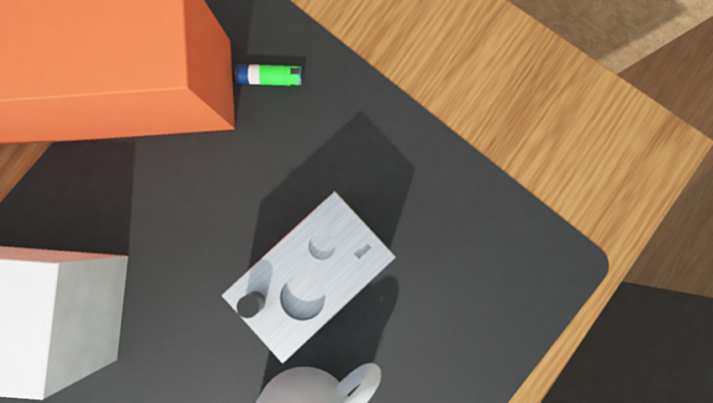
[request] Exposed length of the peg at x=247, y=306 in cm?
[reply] 2
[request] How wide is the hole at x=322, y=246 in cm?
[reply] 2
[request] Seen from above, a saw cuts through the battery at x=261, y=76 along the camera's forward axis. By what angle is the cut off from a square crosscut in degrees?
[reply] 2
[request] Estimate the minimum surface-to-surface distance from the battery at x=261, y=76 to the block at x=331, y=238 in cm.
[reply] 9
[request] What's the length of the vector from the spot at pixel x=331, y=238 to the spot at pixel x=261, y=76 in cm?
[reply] 14
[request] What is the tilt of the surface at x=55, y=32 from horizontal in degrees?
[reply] 0
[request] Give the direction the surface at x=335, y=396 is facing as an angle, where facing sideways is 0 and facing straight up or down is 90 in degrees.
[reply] 1
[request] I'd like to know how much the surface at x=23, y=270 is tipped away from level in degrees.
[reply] 0
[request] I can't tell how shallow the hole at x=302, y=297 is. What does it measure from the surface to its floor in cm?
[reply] 1
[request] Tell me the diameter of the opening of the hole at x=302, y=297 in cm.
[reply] 3
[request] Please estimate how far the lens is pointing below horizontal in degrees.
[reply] 86
